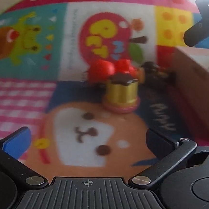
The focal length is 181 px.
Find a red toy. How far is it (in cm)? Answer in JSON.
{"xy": [111, 68], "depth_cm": 28.7}
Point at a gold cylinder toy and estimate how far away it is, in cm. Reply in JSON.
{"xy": [121, 94], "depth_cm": 24.3}
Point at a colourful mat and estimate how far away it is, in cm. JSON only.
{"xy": [10, 94], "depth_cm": 30.0}
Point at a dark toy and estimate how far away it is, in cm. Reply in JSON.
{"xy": [157, 70], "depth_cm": 32.0}
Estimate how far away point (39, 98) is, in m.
0.286
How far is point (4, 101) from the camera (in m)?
0.277
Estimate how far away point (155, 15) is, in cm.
36.2
